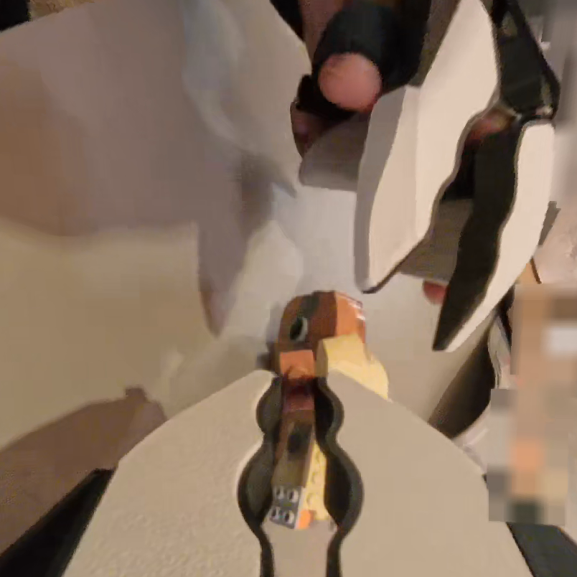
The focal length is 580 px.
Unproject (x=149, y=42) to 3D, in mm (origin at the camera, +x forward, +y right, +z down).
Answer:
(299, -63, -106)

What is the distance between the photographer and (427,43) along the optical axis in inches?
7.04

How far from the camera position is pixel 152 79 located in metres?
0.29

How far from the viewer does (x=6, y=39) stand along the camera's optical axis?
0.25 m

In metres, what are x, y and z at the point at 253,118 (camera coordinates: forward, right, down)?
(0.325, -0.017, -0.081)

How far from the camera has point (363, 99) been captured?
19.6 cm

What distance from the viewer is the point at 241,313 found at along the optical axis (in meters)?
0.26

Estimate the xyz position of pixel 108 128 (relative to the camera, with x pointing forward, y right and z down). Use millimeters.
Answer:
(262, -74, -61)

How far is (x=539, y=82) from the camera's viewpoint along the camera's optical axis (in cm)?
21.9

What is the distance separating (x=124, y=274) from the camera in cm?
23.6

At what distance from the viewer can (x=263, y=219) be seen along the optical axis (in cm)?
29.9

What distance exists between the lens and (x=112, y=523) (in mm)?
79
